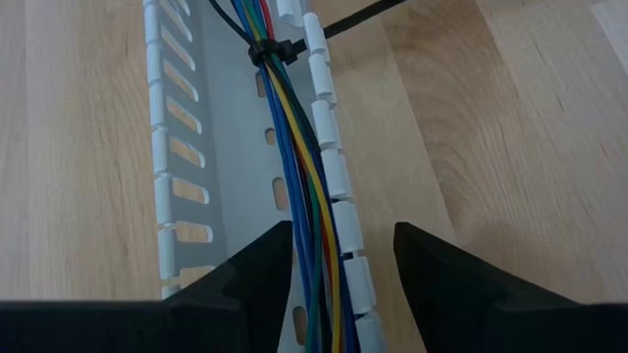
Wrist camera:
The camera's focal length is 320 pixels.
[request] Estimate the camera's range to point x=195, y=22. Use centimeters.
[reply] About 14.8cm
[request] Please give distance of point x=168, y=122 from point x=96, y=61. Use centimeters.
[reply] About 9.7cm
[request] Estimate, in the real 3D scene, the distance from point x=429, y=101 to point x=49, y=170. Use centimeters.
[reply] About 17.1cm
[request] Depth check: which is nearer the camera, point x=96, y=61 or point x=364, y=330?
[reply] Point x=364, y=330
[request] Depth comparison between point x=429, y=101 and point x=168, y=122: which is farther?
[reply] Point x=429, y=101
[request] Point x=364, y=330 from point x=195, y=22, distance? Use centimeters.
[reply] About 14.8cm
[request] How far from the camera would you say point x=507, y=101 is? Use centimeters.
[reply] About 12.9cm
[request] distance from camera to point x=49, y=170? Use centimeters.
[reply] About 14.2cm
